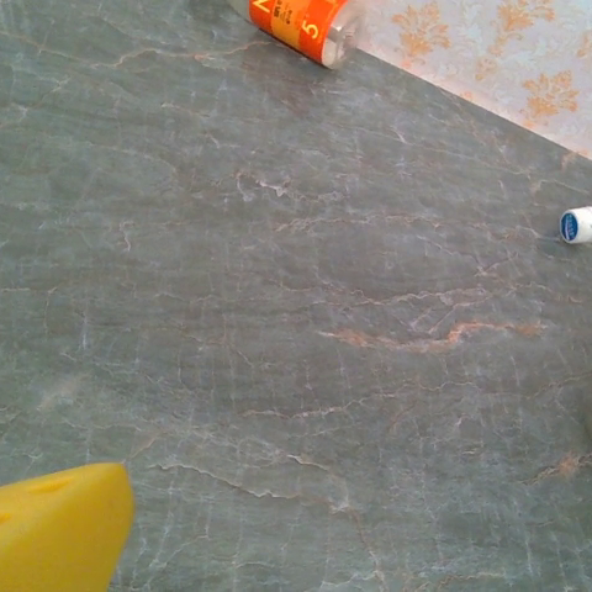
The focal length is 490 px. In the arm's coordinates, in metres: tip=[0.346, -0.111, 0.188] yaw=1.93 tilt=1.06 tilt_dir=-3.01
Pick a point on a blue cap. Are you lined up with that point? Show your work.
Blue cap: at (580, 225)
Going straight down, the gripper lands at: (238, 550)
Error right in the picture ≈ 0.247 m
Error up in the picture ≈ 0.248 m
Picture right, in the arm's axes = (cos(yaw), sin(yaw)) = (cos(1.93), sin(1.93)) = (-0.352, 0.936)
Picture up, in the arm's axes = (-sin(yaw), cos(yaw)) = (-0.936, -0.352)
Move = error right * picture right + error up * picture up = 0.247 * (-0.352, 0.936) + 0.248 * (-0.936, -0.352) = (-0.319, 0.144) m
New position = tip + move = (0.346, -0.111) + (-0.319, 0.144) = (0.027, 0.033) m
Length of the move = sqrt((-0.319)^2 + 0.144^2) = 0.350 m
Lined up (within 0.02 m)? 0.350 >= 0.02, so no
